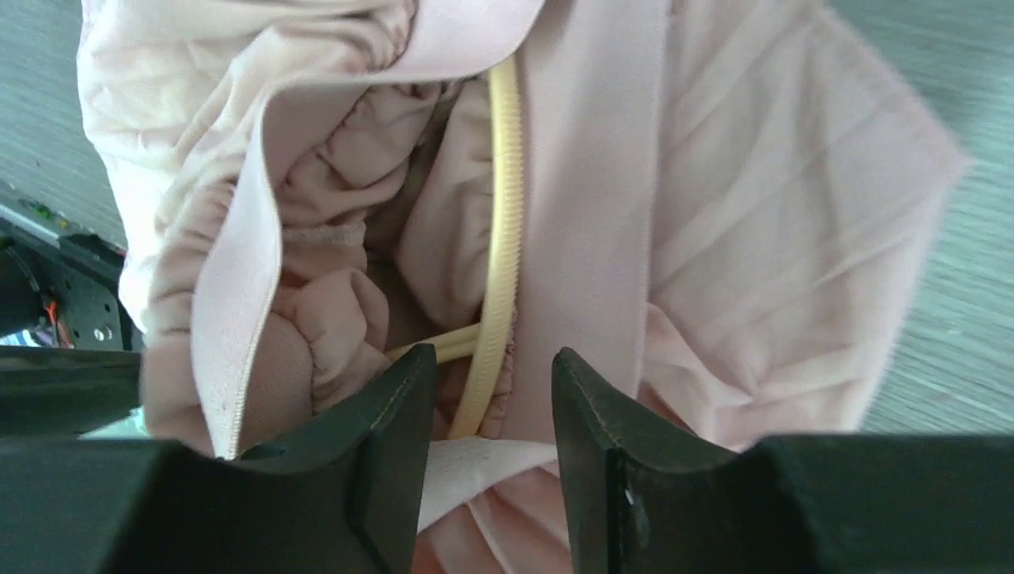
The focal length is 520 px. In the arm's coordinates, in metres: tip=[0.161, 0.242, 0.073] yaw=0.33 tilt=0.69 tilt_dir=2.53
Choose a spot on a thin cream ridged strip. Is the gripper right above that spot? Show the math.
Thin cream ridged strip: at (505, 98)
Going straight down, the gripper lands at: (504, 343)
Gap right in the image ≈ -0.004 m
Gap up in the image ≈ 0.070 m
Image right, in the arm's axes = (cos(yaw), sin(yaw)) = (cos(0.33), sin(0.33)) = (0.946, 0.324)
Image up, in the arm's axes = (-sin(yaw), cos(yaw)) = (-0.324, 0.946)
Move = gap right × image right + gap up × image up = -0.004 × (0.946, 0.324) + 0.070 × (-0.324, 0.946) = (-0.026, 0.065) m
Goal = tip + move = (0.161, 0.242) + (-0.026, 0.065) = (0.135, 0.307) m
Distance to move = √((-0.026)² + 0.065²) = 0.070 m
Lined up (within 0.02 m)? 0.070 ≥ 0.02, so no
